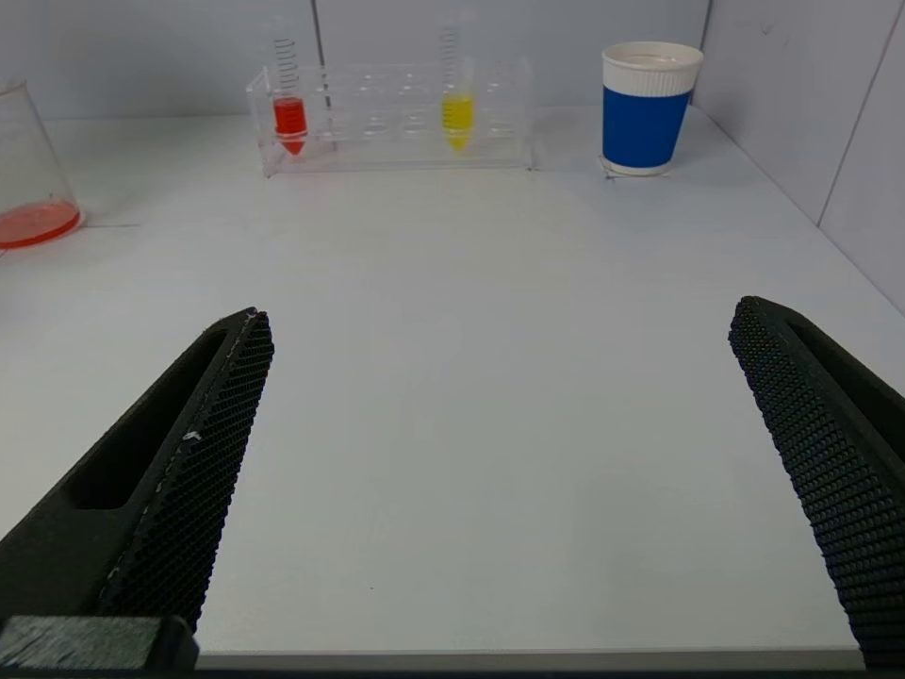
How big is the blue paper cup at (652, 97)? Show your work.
Real size ≈ 11.1 cm
Edges: (652, 41), (652, 173)
Size in the image = 173 − 41 = 132 px
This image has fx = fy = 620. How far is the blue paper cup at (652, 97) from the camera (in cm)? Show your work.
Depth = focal length × real size ÷ size in the image = 620 × 11.1 ÷ 132 = 52.1 cm
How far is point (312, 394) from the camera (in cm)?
32.0
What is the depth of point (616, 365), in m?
0.332
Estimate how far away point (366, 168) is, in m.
0.550
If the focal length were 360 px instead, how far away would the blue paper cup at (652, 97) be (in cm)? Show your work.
Depth = focal length × real size ÷ size in the image = 360 × 11.1 ÷ 132 = 30.3 cm
